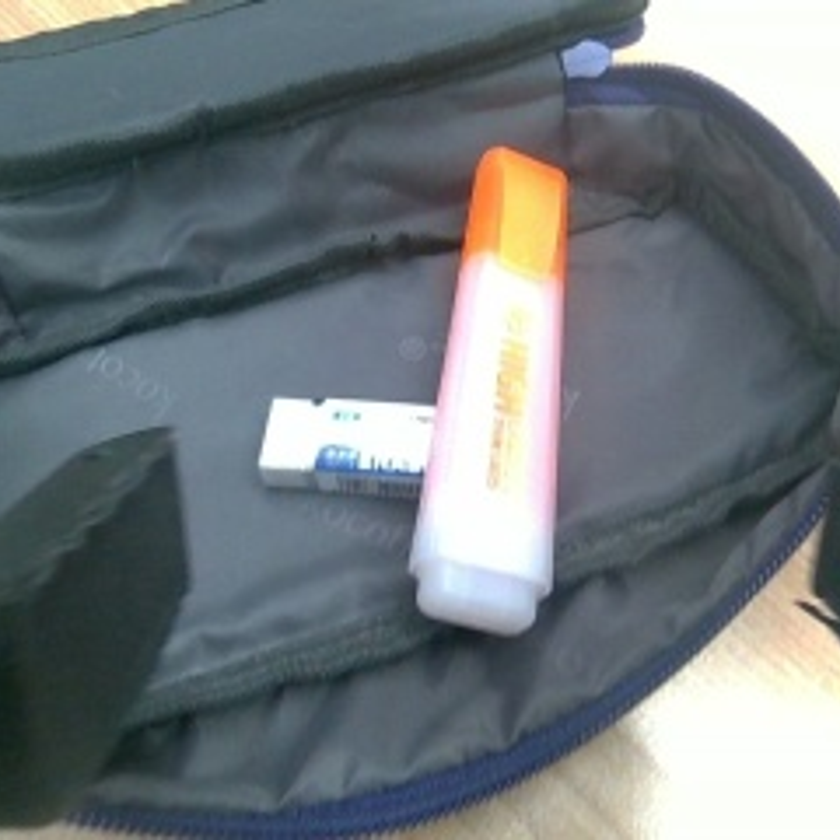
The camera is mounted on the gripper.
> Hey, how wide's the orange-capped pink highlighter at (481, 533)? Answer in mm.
23 mm
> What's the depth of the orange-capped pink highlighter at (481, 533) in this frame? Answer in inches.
5 in
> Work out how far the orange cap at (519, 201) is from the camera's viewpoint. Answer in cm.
18 cm
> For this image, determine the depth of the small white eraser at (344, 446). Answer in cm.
16 cm
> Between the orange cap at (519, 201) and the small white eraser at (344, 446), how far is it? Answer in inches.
3 in
